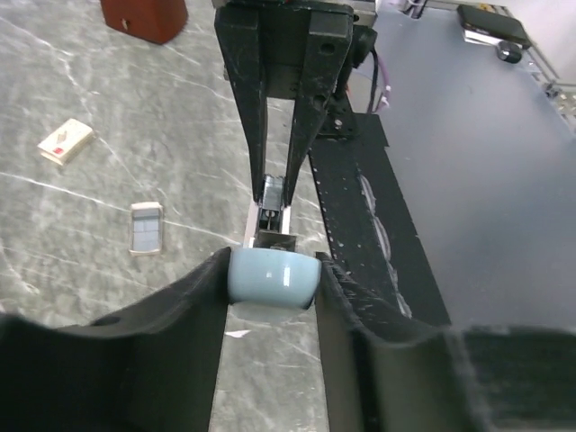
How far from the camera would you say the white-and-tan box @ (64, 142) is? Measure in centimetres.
Looks like 40.6 centimetres.

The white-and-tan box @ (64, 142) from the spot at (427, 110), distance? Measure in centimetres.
Best guess: 52.8 centimetres.

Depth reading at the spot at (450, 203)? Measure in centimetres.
48.0 centimetres, roughly.

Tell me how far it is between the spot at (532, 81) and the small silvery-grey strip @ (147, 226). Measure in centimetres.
roughly 75.5 centimetres

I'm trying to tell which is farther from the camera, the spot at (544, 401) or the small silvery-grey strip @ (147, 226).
It's the small silvery-grey strip @ (147, 226).

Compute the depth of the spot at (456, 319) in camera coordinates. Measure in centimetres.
Around 39.3 centimetres.

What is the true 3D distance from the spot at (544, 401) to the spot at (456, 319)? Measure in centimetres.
My estimate is 41.3 centimetres.

